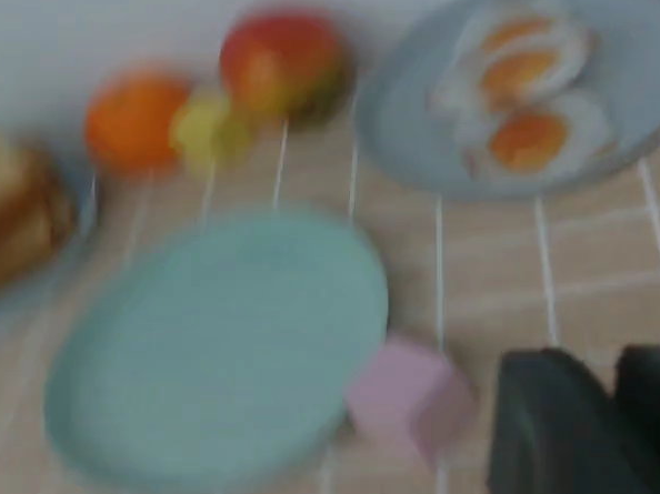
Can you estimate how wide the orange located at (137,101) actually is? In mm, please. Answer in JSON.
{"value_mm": 57}
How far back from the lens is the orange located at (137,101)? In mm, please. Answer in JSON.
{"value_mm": 640}
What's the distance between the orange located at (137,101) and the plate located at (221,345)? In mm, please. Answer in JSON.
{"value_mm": 195}
